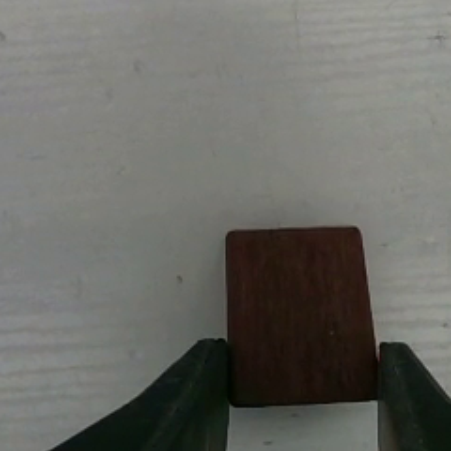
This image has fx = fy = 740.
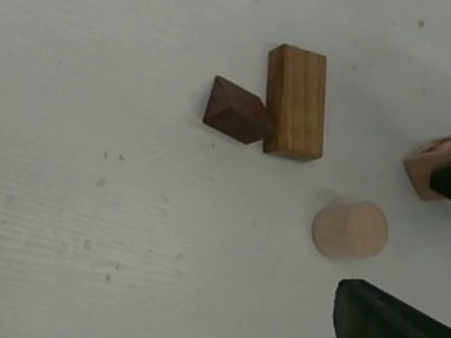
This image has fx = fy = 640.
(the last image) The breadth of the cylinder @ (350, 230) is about 0.040 meters.
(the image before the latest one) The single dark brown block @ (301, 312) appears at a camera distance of 0.149 meters.
